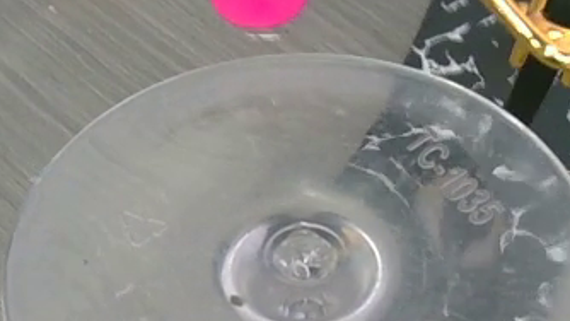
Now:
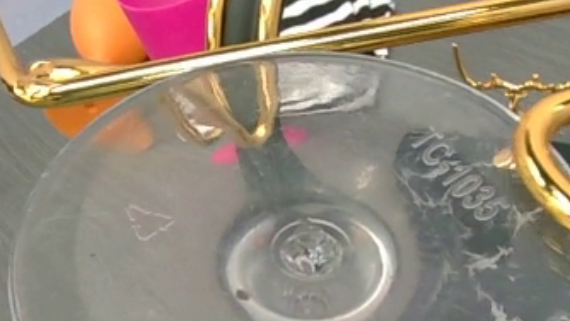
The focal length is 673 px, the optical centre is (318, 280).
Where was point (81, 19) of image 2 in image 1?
out of view
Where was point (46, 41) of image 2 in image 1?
out of view
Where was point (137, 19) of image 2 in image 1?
out of view
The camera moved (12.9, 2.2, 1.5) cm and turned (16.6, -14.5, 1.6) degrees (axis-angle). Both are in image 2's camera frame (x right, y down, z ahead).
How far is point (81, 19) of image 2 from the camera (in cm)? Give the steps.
In image 1: out of view, so can't triangulate
Estimated depth ≈ 60.0 cm
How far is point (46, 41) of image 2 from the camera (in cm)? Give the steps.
In image 1: out of view, so can't triangulate
Estimated depth ≈ 72.3 cm
